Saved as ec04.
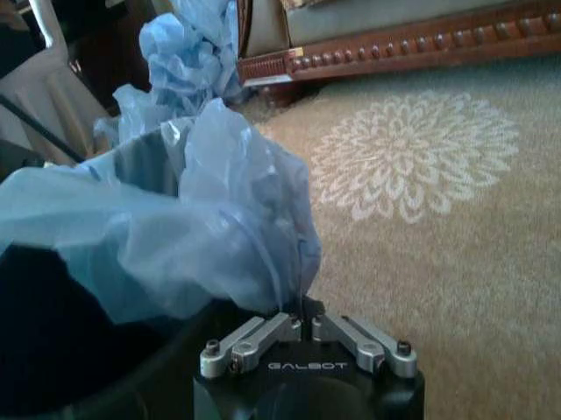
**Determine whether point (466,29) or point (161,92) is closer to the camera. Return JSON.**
{"result": "point (466,29)"}

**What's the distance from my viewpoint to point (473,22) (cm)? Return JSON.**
{"result_cm": 62.3}

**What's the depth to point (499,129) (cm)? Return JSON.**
{"result_cm": 59.6}

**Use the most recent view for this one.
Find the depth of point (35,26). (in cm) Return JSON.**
{"result_cm": 145.4}

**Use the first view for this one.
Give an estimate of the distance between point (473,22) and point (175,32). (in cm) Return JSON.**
{"result_cm": 108.1}

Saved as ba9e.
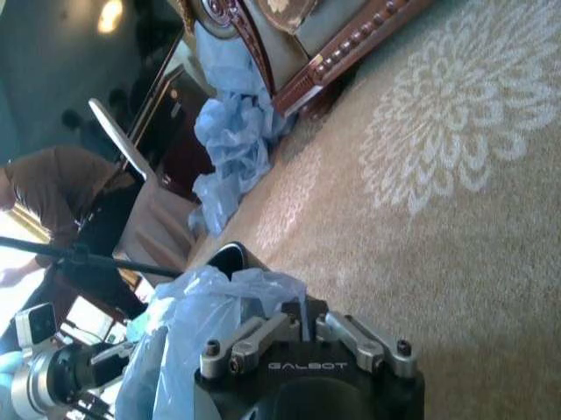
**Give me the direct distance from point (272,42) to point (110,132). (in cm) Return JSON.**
{"result_cm": 140.4}

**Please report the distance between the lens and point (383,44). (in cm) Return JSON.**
{"result_cm": 92.5}

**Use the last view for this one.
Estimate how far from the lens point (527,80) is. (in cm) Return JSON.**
{"result_cm": 43.7}

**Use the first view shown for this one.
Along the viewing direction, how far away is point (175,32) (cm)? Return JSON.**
{"result_cm": 120.3}

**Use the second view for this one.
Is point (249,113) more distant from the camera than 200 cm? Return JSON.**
{"result": false}

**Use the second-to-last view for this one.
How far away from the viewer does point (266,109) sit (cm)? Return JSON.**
{"result_cm": 113.7}

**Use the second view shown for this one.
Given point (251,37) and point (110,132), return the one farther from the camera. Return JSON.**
{"result": "point (110,132)"}

